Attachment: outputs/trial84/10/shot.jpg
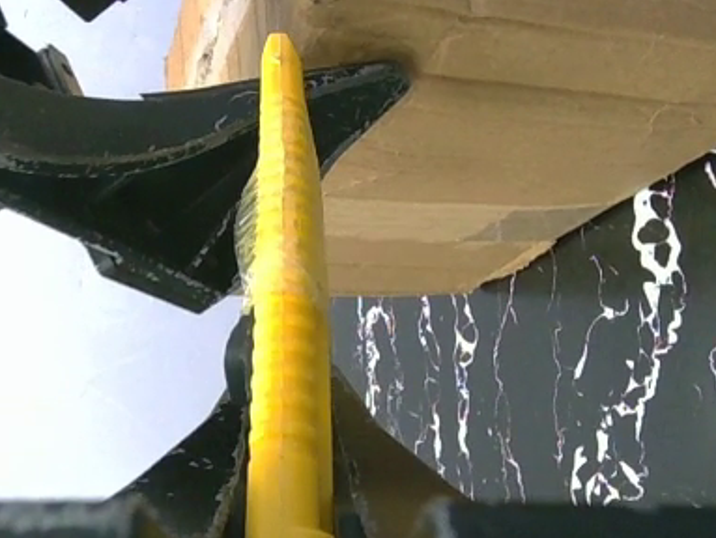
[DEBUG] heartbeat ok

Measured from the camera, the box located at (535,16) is 192 mm away.
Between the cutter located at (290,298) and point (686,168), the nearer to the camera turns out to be the cutter located at (290,298).
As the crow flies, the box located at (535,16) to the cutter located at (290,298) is 128 mm.
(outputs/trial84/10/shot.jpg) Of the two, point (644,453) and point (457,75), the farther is point (644,453).
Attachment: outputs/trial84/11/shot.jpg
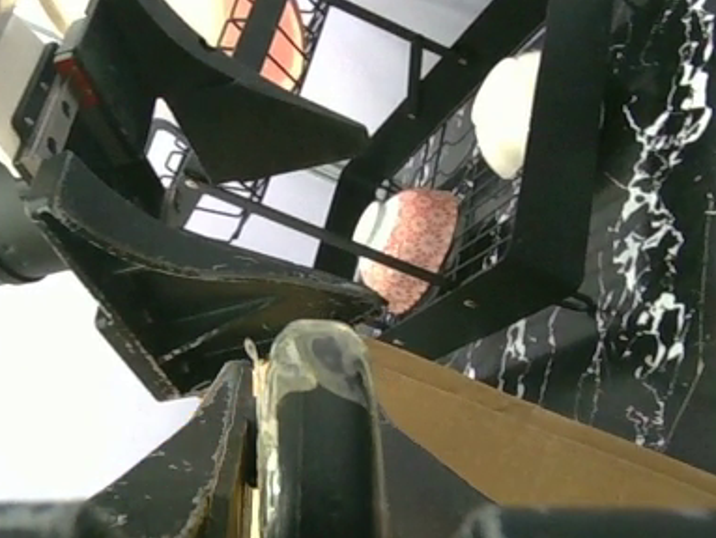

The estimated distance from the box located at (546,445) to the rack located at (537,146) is 248 mm.
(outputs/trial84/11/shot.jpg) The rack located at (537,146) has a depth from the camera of 441 mm.
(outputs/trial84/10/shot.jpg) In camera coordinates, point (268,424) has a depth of 86 mm.
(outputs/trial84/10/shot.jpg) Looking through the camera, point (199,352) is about 827 mm away.
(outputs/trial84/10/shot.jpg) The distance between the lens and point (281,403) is 87 mm.
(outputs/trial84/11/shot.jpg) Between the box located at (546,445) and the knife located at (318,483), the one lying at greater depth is the box.
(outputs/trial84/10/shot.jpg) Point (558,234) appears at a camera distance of 360 mm.
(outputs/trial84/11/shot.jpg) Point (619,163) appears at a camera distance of 475 mm.
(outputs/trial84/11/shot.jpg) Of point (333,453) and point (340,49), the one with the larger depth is point (340,49).
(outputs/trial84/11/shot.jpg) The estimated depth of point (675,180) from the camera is 416 mm.
